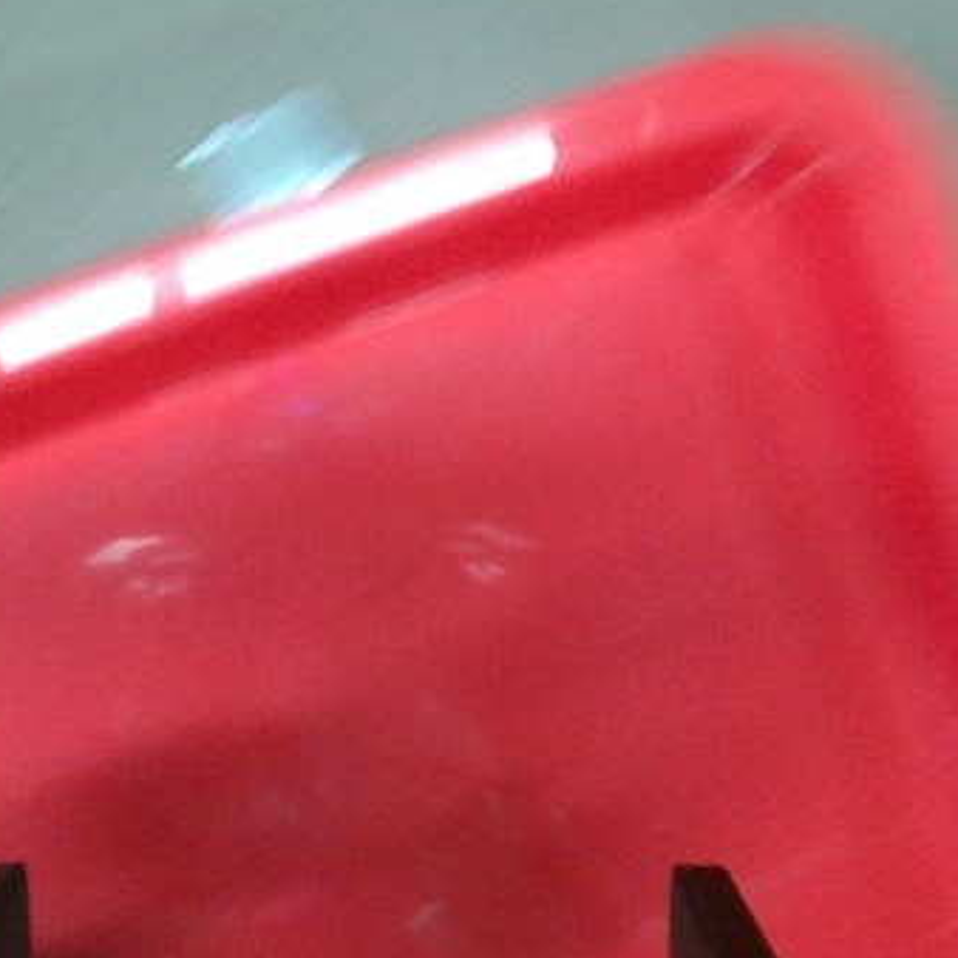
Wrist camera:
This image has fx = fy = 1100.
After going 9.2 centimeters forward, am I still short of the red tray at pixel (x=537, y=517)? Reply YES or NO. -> NO
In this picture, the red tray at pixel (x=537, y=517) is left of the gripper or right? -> Right
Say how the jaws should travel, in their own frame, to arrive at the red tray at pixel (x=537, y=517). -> Right by 3.3 centimeters / up by 4.8 centimeters / forward by 6.4 centimeters
